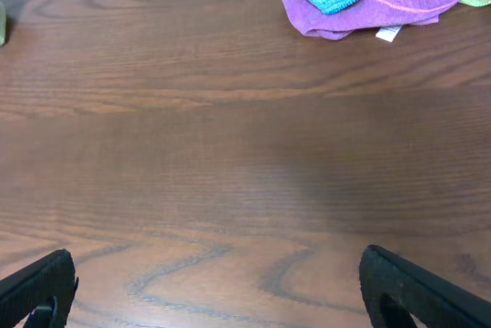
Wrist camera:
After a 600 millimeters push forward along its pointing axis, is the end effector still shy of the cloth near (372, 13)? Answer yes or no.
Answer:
No
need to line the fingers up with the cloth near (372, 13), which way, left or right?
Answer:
I'd say right.
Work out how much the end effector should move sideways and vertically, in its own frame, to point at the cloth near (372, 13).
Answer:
Go 184 millimeters to the right and 88 millimeters up.
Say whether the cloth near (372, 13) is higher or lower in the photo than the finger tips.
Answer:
The cloth near (372, 13) is higher in the photo.
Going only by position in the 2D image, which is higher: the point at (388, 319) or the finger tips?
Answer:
The finger tips are higher in the 2D image.
